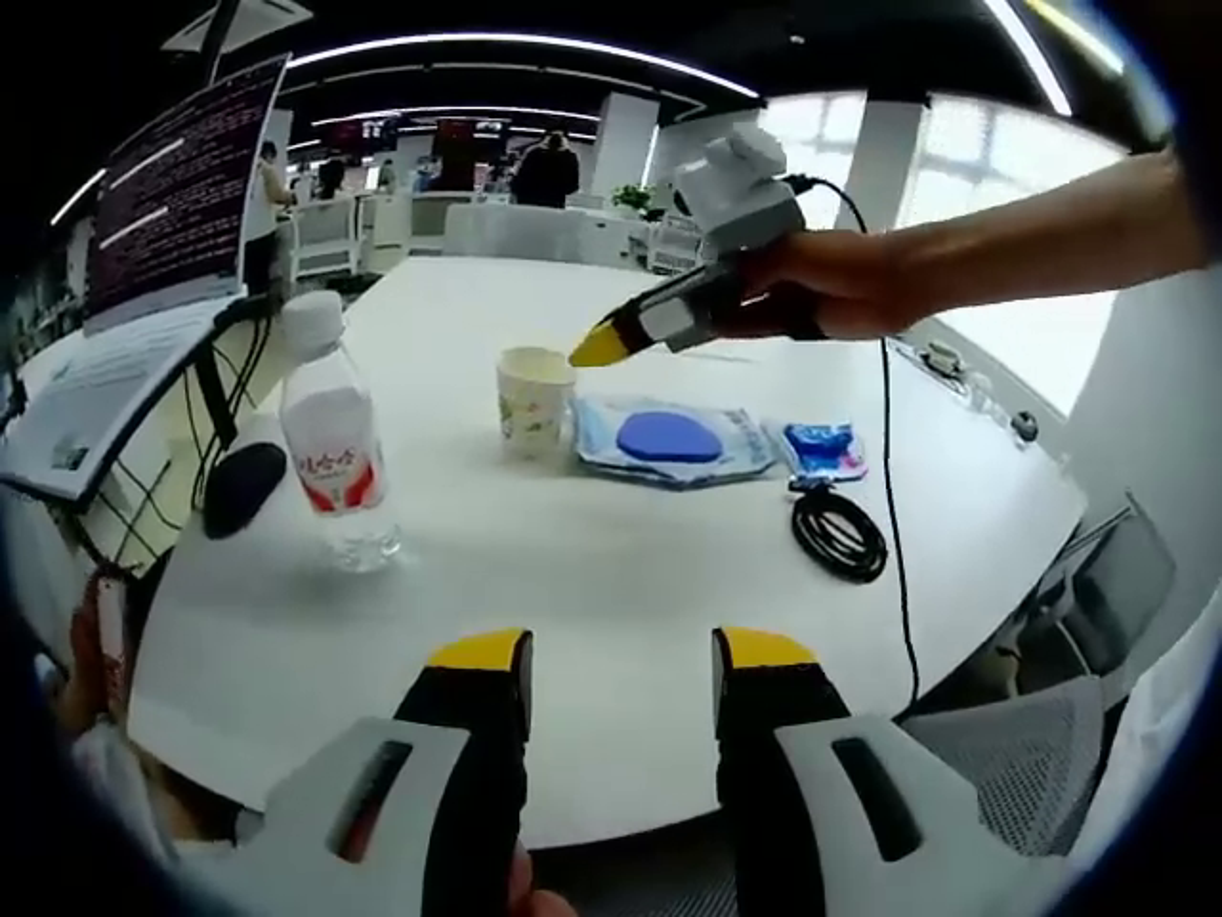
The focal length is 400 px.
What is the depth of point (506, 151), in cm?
251.9
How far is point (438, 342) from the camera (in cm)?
50.3
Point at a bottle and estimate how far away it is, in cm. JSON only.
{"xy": [329, 425], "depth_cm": 15.4}
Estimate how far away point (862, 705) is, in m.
0.205
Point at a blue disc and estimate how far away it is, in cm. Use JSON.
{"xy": [652, 434], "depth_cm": 39.8}
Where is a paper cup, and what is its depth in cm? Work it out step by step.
Position in the image: (537, 377)
Endpoints: (537, 348), (537, 457)
Size in the image = 457 - 348 = 109 px
Actual size ≈ 9.6 cm
Depth = focal length * actual size / size in the image = 400 * 9.6 / 109 = 35.2 cm
